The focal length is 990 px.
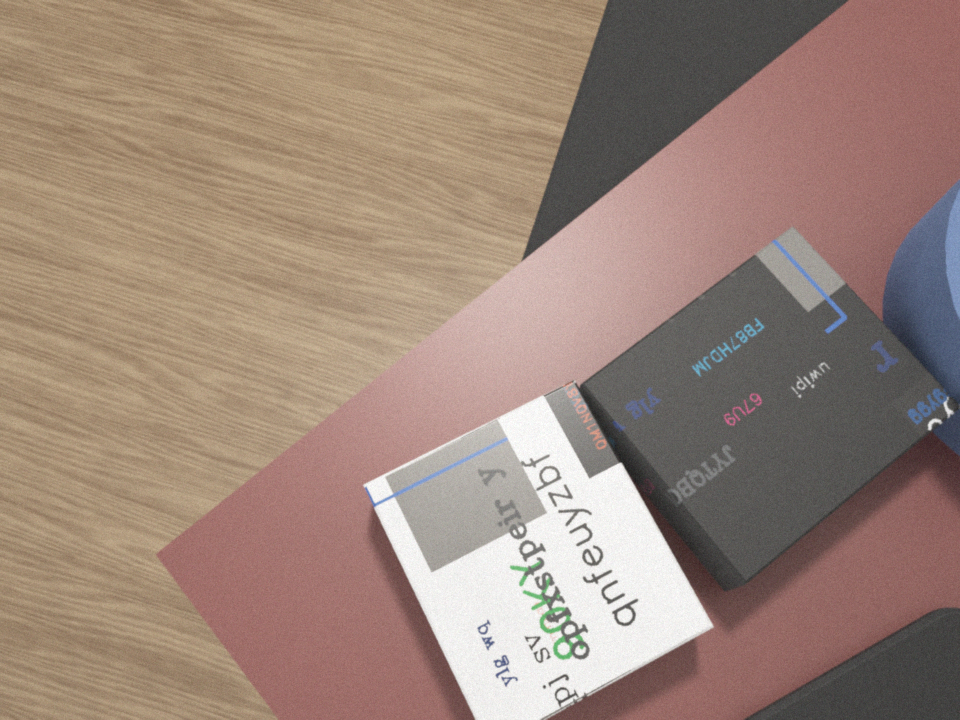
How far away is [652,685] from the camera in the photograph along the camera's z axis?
0.979 feet

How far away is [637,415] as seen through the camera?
29.6cm

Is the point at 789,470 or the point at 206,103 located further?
the point at 206,103

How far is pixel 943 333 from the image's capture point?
0.29 meters

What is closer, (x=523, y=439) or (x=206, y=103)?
(x=523, y=439)

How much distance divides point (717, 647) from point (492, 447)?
3.65 inches

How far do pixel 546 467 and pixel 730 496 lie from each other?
0.05 metres

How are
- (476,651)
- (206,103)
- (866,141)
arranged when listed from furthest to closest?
(206,103)
(866,141)
(476,651)

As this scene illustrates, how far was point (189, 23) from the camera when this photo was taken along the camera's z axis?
135.6 centimetres

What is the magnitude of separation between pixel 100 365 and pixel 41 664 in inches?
13.79

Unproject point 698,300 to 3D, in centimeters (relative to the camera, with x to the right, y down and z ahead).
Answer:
(6.8, -1.8, 30.7)

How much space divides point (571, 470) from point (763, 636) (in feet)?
0.26

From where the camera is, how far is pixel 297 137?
1302 mm

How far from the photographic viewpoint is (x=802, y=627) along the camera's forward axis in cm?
30.3

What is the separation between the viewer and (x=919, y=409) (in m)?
0.30

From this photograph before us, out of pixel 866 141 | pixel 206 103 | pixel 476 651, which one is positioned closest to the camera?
pixel 476 651

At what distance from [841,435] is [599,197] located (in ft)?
0.39

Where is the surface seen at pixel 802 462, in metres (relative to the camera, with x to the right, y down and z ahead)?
(0.095, 0.030, 0.291)

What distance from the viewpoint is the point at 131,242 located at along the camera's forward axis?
1258 millimetres

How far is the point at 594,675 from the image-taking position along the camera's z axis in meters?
0.27

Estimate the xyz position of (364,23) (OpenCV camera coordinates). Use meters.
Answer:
(-0.158, -0.461, 1.355)

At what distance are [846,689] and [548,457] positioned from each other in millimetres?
110
